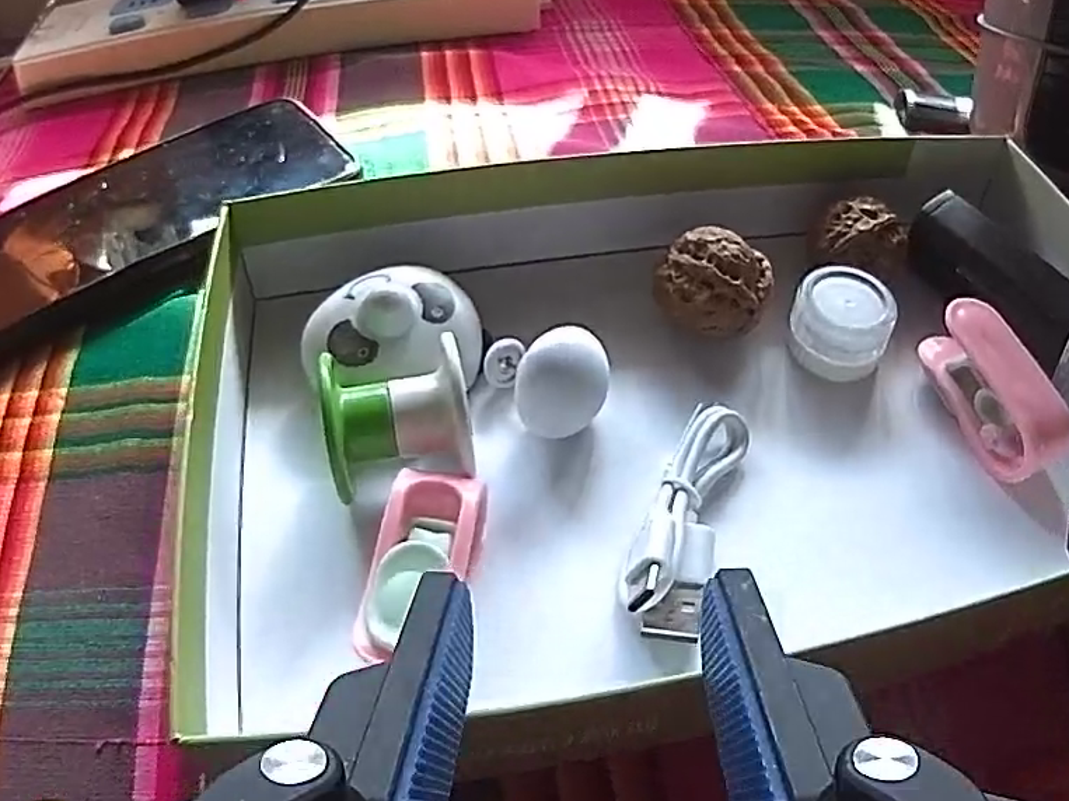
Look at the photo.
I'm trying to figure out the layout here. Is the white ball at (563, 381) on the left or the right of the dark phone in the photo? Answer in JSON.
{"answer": "right"}
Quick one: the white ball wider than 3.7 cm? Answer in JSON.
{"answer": false}
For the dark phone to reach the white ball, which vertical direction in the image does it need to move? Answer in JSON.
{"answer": "down"}
